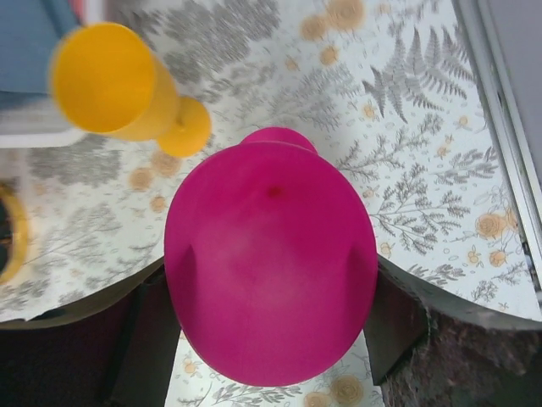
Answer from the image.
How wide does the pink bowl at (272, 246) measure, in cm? Approximately 7.0 cm
